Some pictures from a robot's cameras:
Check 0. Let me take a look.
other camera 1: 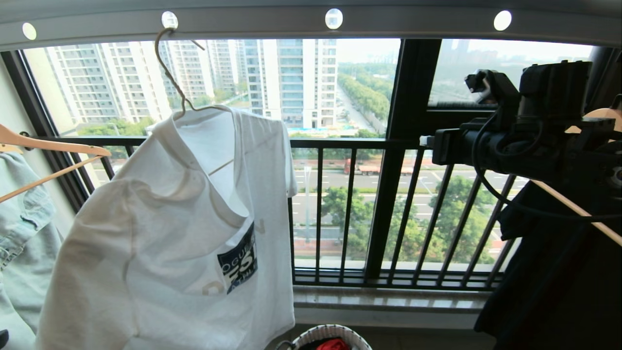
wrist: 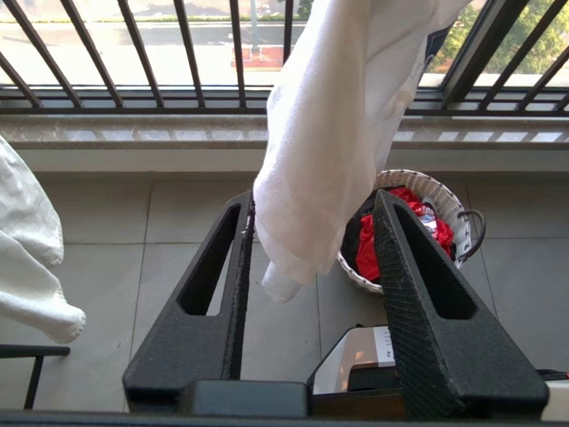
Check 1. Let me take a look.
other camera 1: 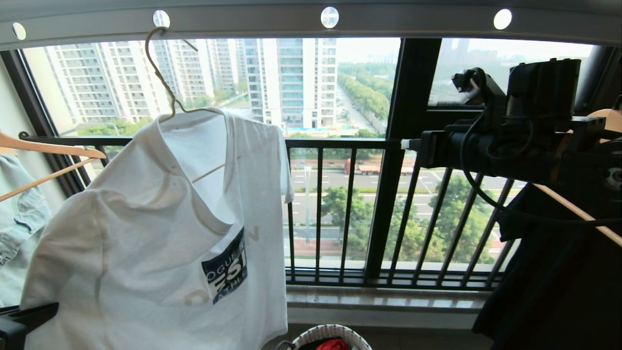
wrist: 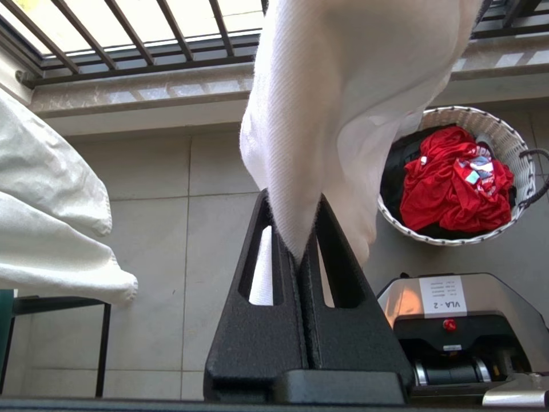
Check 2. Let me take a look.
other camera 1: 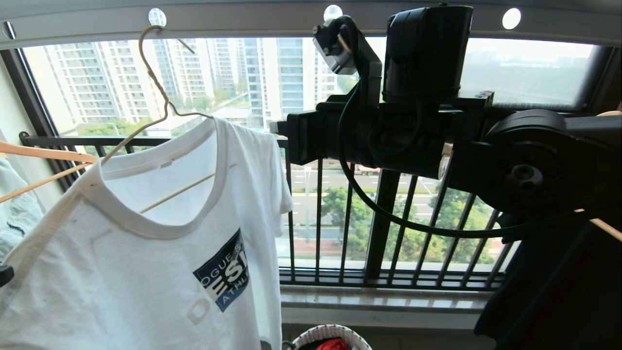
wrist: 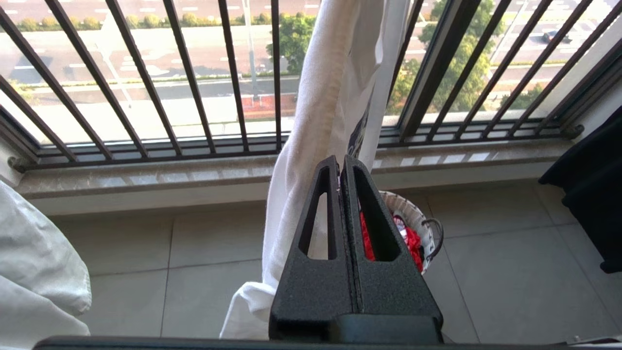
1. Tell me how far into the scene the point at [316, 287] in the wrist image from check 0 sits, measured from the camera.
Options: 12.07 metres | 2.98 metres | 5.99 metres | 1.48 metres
1.48 metres
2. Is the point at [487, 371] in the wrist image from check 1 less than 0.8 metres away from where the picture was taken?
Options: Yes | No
No
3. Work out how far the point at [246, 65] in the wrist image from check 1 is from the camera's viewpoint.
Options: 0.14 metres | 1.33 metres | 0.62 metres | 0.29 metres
1.33 metres
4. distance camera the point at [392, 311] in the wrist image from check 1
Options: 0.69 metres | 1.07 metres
1.07 metres
